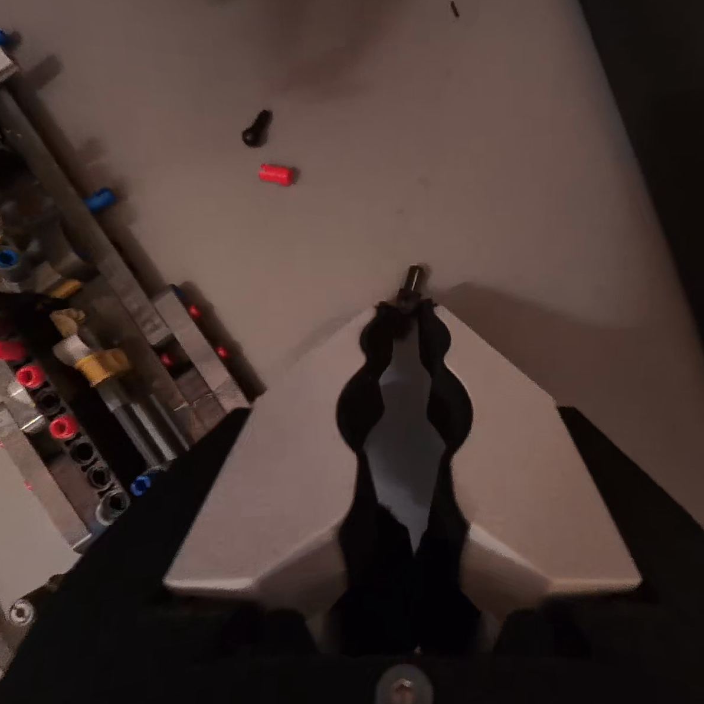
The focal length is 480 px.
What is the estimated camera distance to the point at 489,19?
149 millimetres

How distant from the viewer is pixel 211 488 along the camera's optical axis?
81 mm

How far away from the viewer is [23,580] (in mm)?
176

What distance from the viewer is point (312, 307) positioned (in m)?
0.159

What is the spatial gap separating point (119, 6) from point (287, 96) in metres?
0.065

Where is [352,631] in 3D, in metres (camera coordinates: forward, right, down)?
(0.152, 0.002, 0.091)

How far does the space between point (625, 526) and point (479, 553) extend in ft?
0.076

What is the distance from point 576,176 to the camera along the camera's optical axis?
143 millimetres

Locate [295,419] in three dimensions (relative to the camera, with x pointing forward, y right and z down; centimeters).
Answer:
(9.5, -1.0, 1.3)

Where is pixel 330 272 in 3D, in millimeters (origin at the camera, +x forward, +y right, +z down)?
(158, -5, -26)

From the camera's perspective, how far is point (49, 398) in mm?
139

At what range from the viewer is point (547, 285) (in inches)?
5.68

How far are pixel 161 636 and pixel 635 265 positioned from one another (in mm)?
150

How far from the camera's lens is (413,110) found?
154 millimetres

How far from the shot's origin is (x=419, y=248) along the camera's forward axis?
0.500 ft
